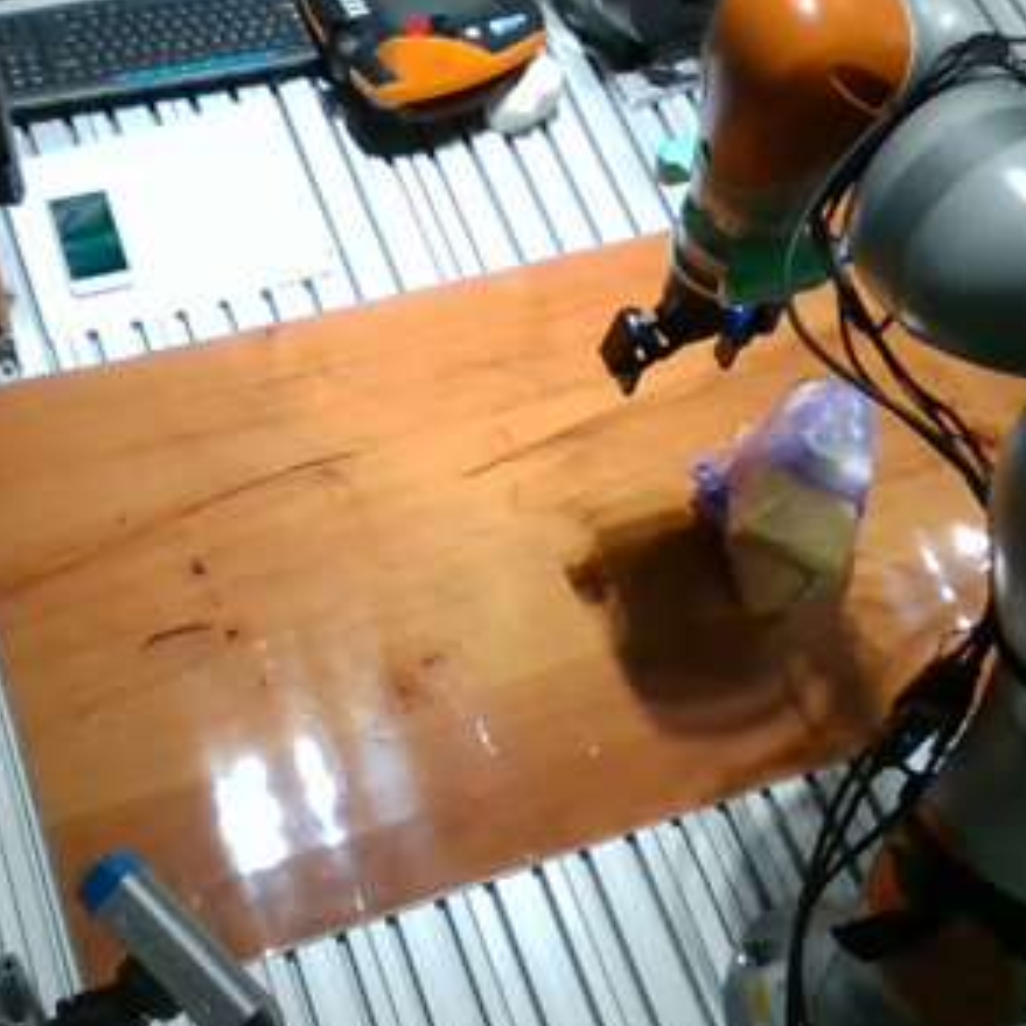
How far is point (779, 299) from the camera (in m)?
1.27
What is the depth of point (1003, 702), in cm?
89.1
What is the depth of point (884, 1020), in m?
1.00
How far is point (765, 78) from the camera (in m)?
0.98
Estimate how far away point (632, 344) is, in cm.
125.3
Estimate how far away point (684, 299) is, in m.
1.22
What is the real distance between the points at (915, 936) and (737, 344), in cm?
54.7
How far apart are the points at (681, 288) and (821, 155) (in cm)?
21.2
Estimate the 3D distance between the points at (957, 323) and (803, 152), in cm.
21.0
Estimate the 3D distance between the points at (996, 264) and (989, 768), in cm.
28.7
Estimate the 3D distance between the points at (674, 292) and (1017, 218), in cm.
41.7
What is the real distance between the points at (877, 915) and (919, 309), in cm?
37.3
